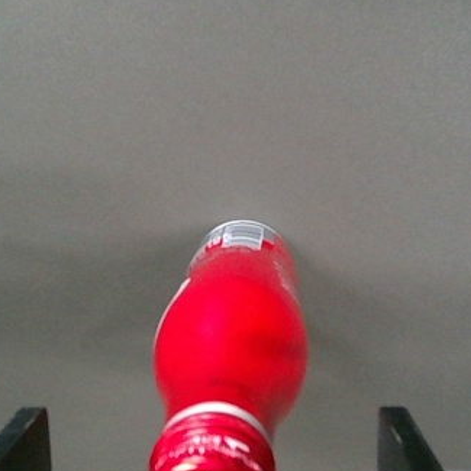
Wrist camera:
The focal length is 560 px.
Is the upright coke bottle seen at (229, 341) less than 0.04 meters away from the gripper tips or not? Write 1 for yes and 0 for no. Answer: 1
